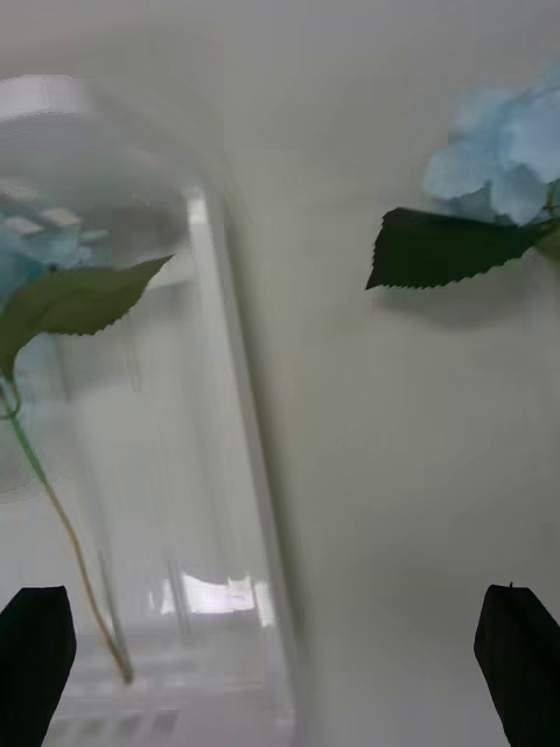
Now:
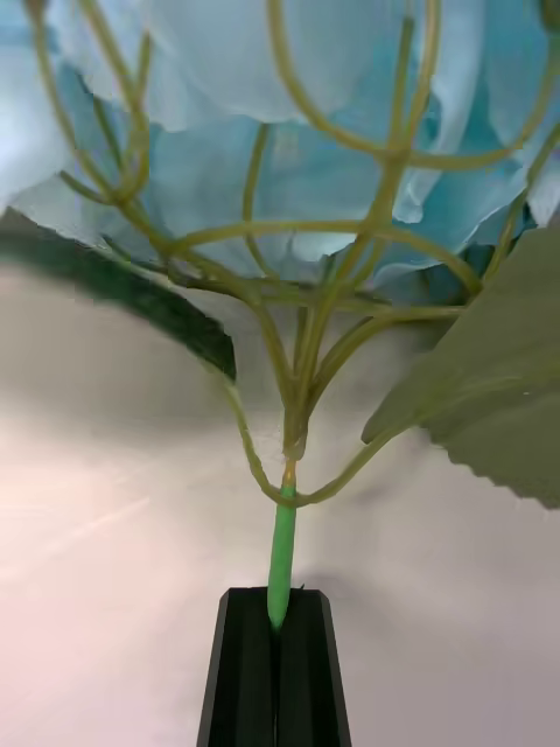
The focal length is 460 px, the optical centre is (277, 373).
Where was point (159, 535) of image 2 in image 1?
[456, 358]
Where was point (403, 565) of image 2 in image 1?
out of view
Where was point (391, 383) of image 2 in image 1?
out of view
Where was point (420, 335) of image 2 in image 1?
out of view
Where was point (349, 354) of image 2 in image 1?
out of view
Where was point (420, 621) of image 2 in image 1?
out of view
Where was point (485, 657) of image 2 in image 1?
out of view
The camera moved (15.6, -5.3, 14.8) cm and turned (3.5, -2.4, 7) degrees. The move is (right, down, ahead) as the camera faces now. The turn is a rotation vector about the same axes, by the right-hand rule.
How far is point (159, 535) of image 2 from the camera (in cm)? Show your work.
In image 1: (456, 358)
Lens distortion: small
With the camera's turn undone = (456, 358) rotated by (-3.5, 2.4, -7) degrees = (477, 363)
Disparity in x = 477 - 159 = 318 px
Pixels from centre = 477 - 277 = 200 px
Depth = (focal length * move right - pixels from centre * move ahead) / disparity = (460 * 15.6 - 200 * 14.8) / 318 = (7176 - 2960) / 318 = 4216 / 318 = 13.3 cm
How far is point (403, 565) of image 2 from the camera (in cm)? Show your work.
In image 1: out of view, so can't triangulate
Depth ≈ 12.4 cm
